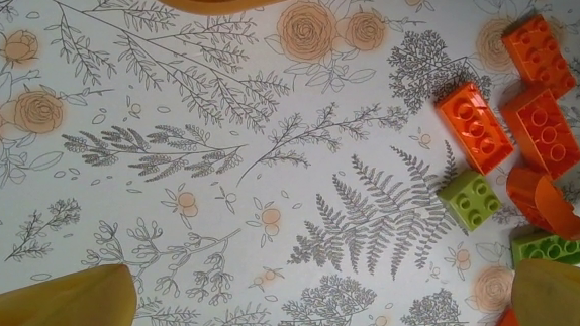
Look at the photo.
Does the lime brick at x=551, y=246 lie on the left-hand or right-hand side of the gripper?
Right.
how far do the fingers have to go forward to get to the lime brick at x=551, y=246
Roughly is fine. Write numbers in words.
Seventeen centimetres.
